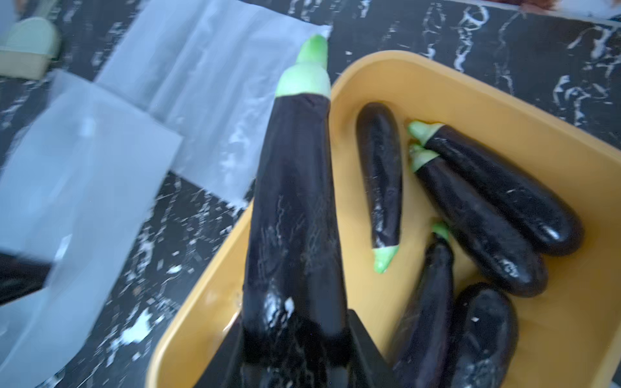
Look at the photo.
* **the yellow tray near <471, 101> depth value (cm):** 17.6
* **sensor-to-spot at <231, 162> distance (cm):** 27.5
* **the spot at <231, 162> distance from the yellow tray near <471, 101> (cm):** 24.9
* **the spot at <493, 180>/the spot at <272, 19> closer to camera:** spot at <493, 180>
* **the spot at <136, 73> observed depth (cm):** 32.2
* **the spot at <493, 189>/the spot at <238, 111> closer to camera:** spot at <493, 189>
